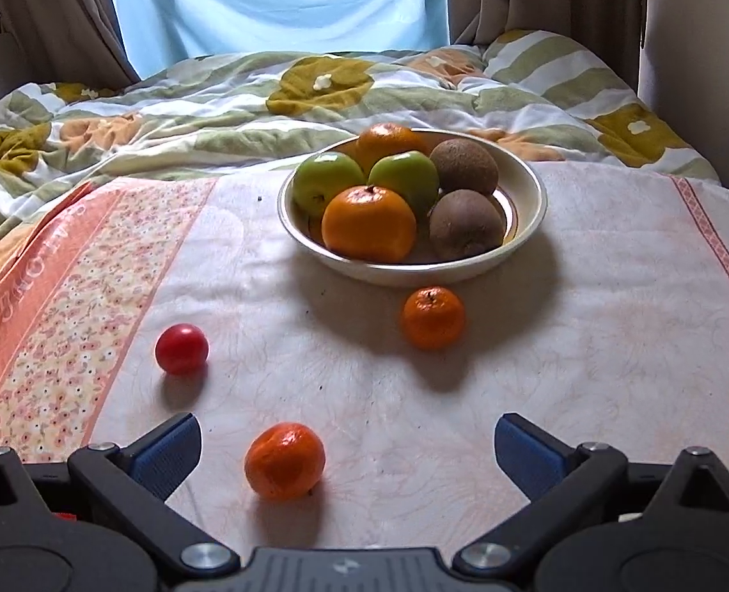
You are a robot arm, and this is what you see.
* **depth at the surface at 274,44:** 146.9 cm.
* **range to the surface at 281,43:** 146.7 cm.
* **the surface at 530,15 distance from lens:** 109.1 cm.
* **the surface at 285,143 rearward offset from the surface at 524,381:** 62.4 cm.
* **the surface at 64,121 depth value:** 101.5 cm.
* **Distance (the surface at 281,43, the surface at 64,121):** 78.9 cm.
